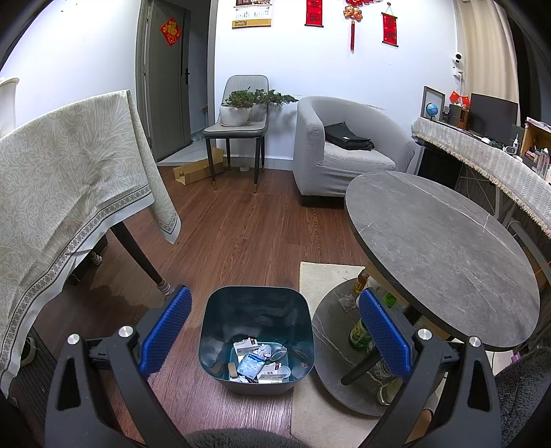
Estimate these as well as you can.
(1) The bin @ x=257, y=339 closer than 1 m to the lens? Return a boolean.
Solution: True
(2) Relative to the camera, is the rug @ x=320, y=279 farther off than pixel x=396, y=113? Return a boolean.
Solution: False
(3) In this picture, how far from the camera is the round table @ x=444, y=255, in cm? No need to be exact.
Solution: Approx. 22 cm
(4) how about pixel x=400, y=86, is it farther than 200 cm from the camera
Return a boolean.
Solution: False
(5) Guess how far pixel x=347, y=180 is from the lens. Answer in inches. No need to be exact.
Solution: Approx. 44 in
